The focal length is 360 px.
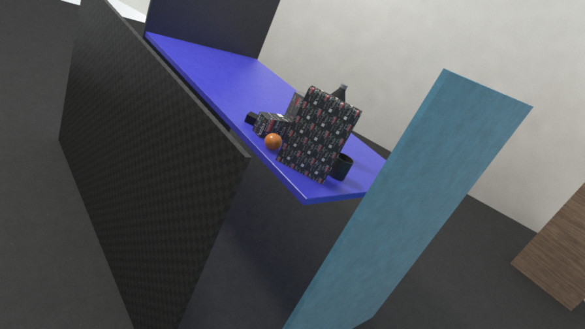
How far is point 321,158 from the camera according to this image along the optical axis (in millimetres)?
1343

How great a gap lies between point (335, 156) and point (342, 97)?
0.35 m

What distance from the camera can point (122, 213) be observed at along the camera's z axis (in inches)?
58.80

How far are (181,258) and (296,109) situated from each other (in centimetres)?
81.7

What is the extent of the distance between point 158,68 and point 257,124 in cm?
44.3

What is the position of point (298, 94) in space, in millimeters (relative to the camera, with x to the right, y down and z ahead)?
(25, -311, 1617)

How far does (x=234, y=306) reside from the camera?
170.8cm

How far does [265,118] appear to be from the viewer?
1.48m

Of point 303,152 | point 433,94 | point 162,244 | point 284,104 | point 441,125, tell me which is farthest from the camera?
point 284,104

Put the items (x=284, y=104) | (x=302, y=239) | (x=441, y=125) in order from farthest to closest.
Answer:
(x=302, y=239) → (x=284, y=104) → (x=441, y=125)

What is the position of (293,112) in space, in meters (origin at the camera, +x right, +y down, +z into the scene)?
(0.004, -0.234, 1.647)

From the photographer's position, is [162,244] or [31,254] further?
[31,254]

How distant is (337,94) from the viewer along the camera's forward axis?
1.56 metres

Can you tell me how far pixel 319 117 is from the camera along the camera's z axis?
1290 millimetres

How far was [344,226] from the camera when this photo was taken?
2.75 metres

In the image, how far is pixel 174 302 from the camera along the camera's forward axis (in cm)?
118.4

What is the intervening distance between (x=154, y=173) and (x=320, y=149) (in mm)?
595

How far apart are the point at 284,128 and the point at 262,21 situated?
4.325 ft

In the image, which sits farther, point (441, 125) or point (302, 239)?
point (302, 239)

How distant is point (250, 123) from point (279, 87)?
788 mm

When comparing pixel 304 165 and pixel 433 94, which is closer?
pixel 433 94

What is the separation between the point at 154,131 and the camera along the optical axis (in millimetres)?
1276

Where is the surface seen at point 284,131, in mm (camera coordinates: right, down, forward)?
(-32, -141, 1564)
